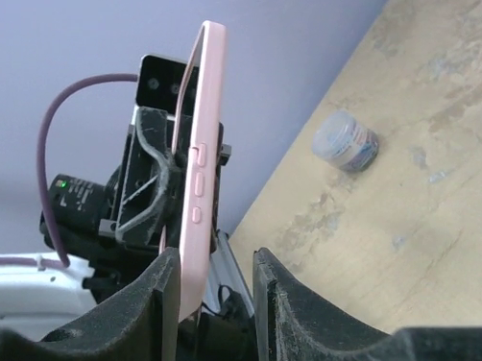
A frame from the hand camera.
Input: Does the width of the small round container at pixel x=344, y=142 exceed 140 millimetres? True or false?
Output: False.
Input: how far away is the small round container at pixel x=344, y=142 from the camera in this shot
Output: 46.1 centimetres.
